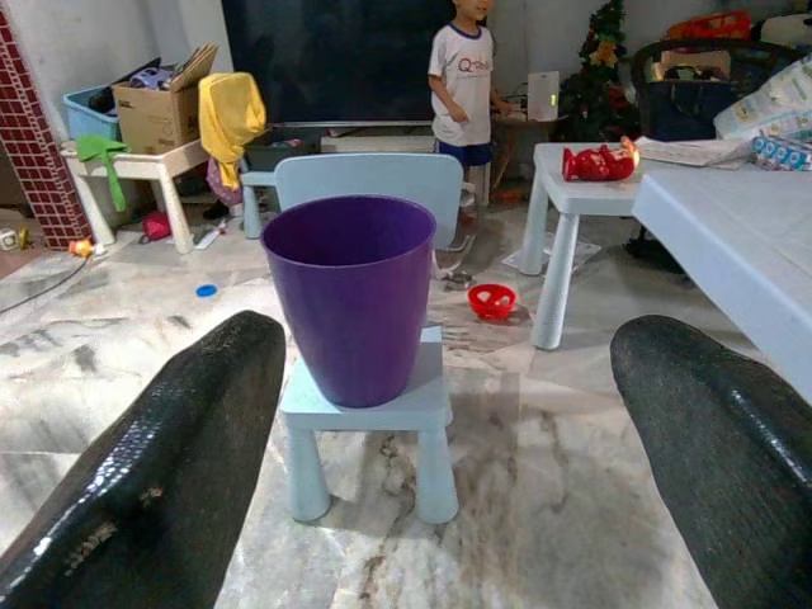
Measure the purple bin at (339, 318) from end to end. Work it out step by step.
Physical size ≈ 37.5 cm
Edge pixels: (330, 399), (353, 195)
Size in the image = √((353 − 330)² + (399 − 195)²) = 205 px
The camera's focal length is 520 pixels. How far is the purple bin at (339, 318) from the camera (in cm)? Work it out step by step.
Distance from the camera = focal length × physical size ÷ size in the image = 520 × 37.5 ÷ 205 = 95.1 cm
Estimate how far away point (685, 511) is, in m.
0.081
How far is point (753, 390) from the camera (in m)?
0.068
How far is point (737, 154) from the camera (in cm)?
151.2
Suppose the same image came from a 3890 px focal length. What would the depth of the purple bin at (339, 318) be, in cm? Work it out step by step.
Distance from the camera = focal length × physical size ÷ size in the image = 3890 × 37.5 ÷ 205 = 711.6 cm
